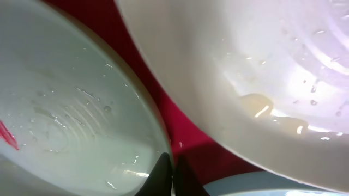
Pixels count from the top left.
Along the hand's own axes, what displacement gets it to the white plate at x=246, y=82? (Unit: cm) Answer in JSON. Use signs: + is right and down and forward. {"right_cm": 3.0, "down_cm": -4.7, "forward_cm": -0.4}
